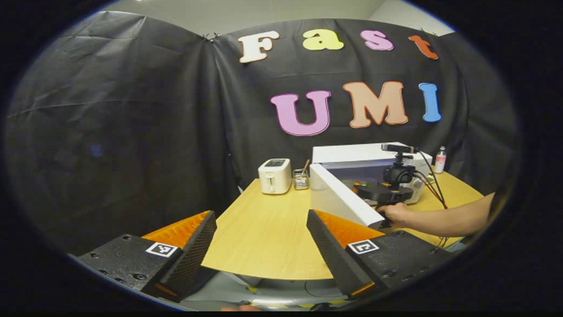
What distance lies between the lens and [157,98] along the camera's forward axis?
54.2cm

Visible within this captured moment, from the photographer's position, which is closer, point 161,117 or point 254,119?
point 161,117

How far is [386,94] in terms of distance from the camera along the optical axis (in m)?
0.755

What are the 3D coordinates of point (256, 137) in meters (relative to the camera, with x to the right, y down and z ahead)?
(-0.142, -0.135, 0.983)

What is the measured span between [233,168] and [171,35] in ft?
3.221

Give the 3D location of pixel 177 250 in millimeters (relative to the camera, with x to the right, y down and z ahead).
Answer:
(-52, 56, 66)

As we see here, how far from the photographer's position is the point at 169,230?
0.300ft

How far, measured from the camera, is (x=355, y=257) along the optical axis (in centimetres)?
6.9

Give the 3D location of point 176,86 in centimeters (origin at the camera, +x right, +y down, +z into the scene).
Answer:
(-47.6, -37.6, 62.6)

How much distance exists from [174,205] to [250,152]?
0.556 metres

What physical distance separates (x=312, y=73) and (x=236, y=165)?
2.483 feet

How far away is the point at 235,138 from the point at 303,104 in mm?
456

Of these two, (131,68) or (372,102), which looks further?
(372,102)

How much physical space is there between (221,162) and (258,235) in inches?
22.50

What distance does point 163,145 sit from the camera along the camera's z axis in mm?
589

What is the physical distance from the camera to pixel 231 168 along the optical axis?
103.2cm

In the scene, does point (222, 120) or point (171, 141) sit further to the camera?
point (222, 120)

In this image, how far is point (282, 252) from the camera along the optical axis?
0.428 metres

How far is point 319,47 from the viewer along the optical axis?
73.3cm

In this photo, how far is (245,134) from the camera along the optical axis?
0.989m

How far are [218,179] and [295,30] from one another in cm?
106.4
